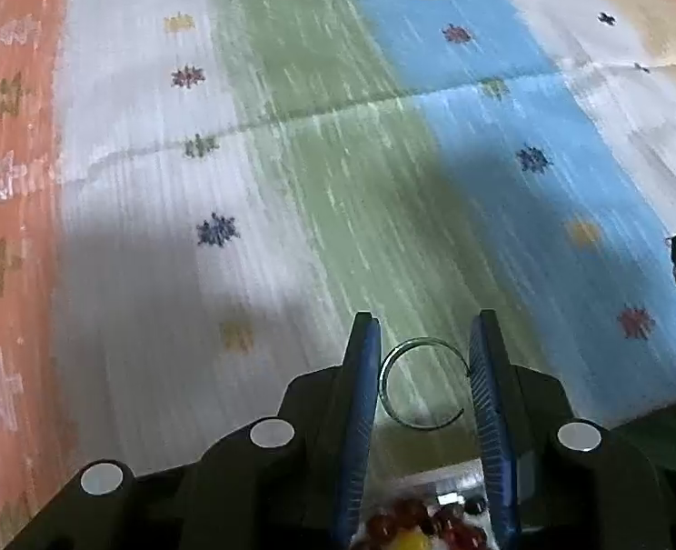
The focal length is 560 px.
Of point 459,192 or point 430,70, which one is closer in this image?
point 459,192

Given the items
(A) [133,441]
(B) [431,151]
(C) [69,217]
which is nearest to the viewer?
(A) [133,441]

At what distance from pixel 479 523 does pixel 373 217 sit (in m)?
0.161

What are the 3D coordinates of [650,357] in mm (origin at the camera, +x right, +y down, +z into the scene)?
(159, 48, 256)

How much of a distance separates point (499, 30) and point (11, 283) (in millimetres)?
365

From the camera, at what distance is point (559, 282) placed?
278 millimetres

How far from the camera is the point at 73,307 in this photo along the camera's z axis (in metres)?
0.256

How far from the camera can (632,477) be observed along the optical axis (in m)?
0.065

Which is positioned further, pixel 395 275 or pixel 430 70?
pixel 430 70

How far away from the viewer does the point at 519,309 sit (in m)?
0.271

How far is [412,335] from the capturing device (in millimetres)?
262

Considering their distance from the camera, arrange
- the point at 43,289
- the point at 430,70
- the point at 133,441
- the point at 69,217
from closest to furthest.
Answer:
the point at 133,441 < the point at 43,289 < the point at 69,217 < the point at 430,70

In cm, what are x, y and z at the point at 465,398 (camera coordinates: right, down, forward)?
(5.7, 5.7, 24.7)

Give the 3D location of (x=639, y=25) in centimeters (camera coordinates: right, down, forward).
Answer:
(25.5, -21.0, 39.2)

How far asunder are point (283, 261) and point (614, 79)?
277 millimetres

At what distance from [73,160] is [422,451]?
0.245m

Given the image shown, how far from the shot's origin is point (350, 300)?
26.9 cm

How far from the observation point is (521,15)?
1.255 ft

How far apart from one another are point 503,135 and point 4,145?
0.316 metres

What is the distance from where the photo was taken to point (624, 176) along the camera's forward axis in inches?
12.34

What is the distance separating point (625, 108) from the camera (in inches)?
13.47

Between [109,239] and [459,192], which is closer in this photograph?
[109,239]

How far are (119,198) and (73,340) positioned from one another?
83 millimetres
